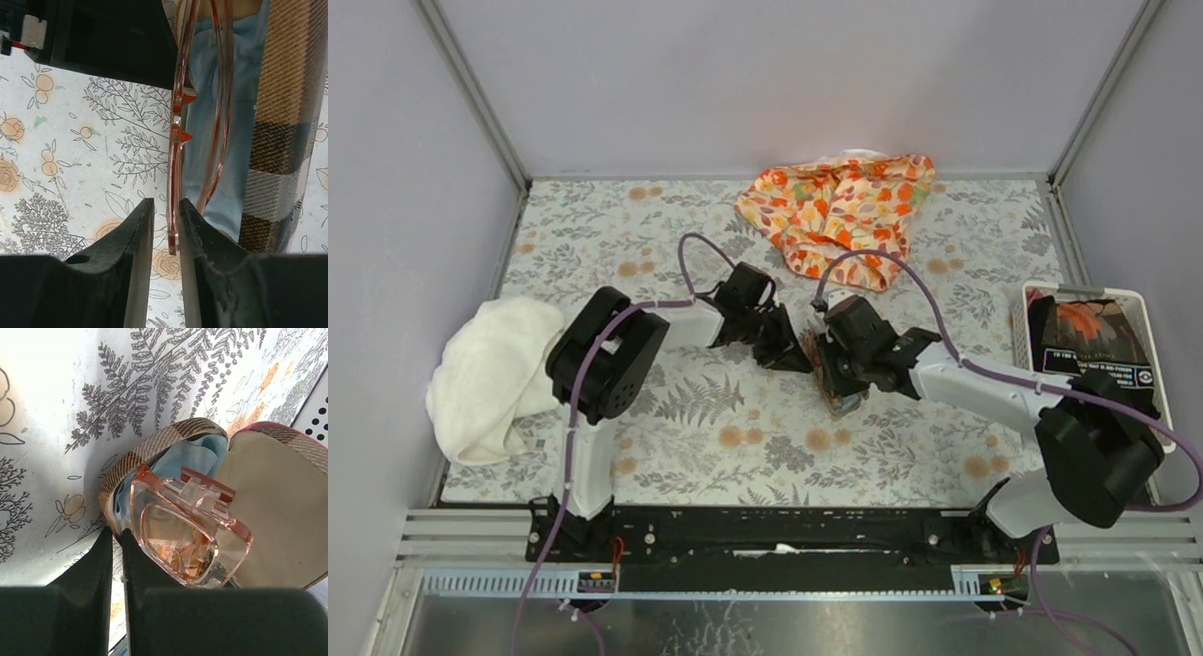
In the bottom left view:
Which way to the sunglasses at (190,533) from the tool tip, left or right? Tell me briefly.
The sunglasses at (190,533) is positioned to the gripper's right.

